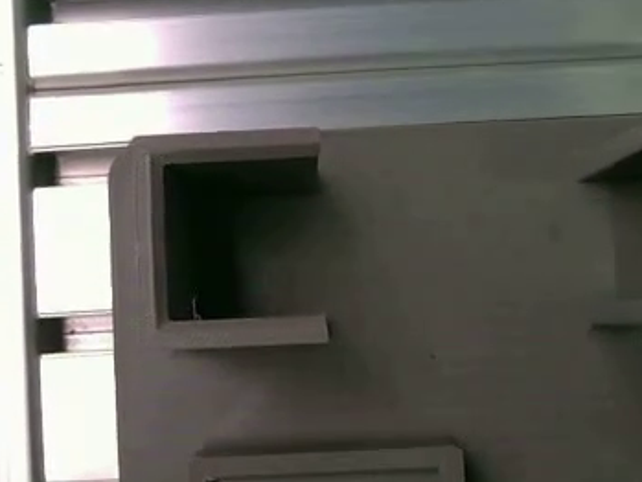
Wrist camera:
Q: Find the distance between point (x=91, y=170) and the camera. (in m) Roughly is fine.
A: approx. 0.18 m
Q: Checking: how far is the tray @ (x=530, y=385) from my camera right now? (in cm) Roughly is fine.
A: approx. 17 cm
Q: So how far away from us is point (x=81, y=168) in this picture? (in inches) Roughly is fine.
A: approx. 7 in
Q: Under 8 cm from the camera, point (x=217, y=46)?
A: no
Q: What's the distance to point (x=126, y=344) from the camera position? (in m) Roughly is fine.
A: approx. 0.16 m
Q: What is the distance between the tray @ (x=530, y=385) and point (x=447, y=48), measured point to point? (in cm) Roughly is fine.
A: approx. 8 cm
